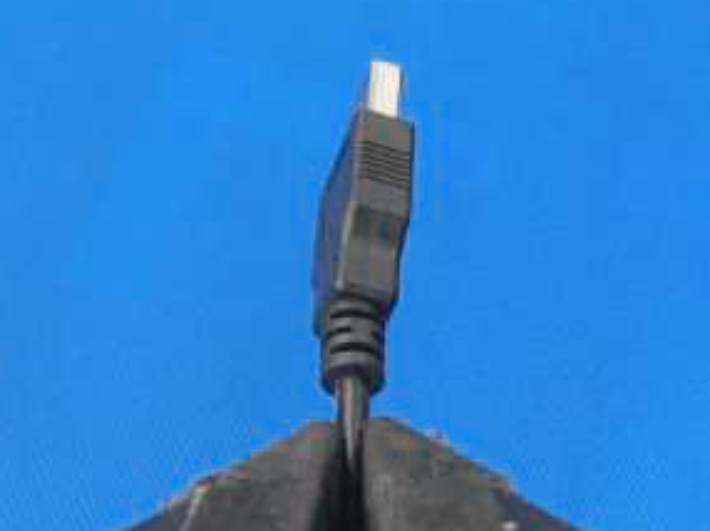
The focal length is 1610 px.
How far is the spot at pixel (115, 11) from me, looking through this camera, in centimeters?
35.9 cm
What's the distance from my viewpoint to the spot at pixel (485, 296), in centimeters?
31.8 cm
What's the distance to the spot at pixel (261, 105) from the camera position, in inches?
13.6 in
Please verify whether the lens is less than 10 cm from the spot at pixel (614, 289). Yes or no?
No
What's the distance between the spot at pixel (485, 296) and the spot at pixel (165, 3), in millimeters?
102 mm
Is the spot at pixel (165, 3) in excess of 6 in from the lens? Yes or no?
Yes
